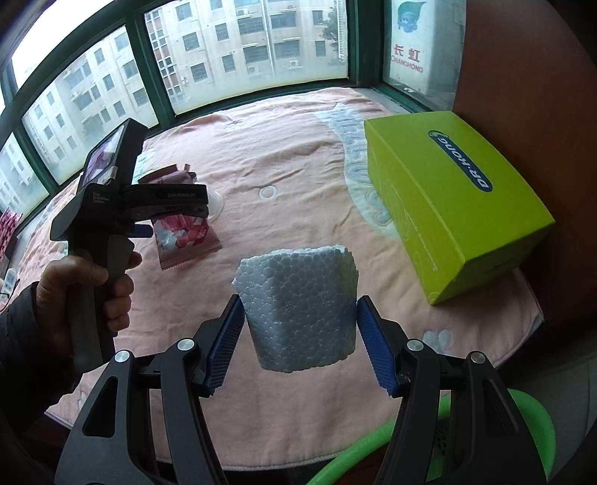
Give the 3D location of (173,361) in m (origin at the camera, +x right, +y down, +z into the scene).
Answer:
(-0.042, 0.040, 0.060)

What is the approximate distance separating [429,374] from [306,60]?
765 millimetres

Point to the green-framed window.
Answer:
[157, 75]

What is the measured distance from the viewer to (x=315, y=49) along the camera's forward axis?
0.514 metres

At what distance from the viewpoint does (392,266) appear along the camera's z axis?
22.4 cm

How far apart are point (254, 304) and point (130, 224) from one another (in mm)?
147

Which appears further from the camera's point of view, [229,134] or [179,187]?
[229,134]

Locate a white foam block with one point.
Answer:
(299, 306)

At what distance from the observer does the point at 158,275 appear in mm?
249

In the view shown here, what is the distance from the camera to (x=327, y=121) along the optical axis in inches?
17.17

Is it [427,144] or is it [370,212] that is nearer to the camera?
[427,144]

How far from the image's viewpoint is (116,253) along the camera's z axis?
0.487 ft

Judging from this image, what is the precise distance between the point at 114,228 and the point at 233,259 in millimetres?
137

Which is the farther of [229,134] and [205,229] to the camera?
[229,134]

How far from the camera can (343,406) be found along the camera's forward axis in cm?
15.1

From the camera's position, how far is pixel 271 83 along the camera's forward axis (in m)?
0.579

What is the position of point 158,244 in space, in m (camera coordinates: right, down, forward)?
(-0.174, 0.004, 0.244)

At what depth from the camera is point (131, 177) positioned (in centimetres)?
15.0

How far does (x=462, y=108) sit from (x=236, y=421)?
0.446 m

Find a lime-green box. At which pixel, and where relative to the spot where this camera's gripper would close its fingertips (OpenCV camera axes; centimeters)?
(448, 202), offset (11.6, -6.7, 2.4)
